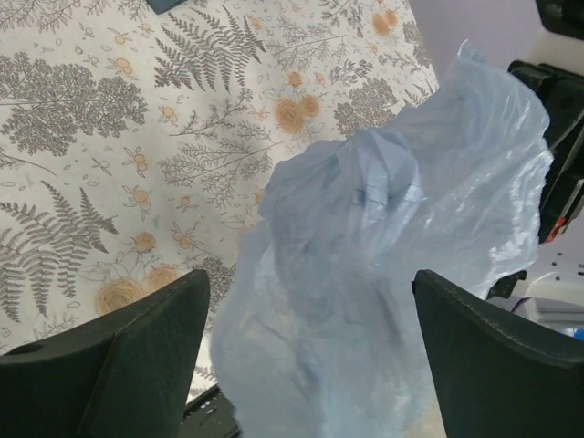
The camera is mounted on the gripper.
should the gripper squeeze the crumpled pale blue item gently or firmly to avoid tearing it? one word Gently
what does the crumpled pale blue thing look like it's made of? Thin plastic film
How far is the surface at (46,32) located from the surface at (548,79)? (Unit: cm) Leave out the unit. 39.9
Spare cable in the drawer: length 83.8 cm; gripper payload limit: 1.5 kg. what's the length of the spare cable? 83.8 cm
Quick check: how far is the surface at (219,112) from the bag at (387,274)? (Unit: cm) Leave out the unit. 34.0
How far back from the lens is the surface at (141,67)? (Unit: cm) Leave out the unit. 40.2
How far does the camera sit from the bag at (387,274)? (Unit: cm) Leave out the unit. 15.8
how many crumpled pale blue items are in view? There is one crumpled pale blue item.
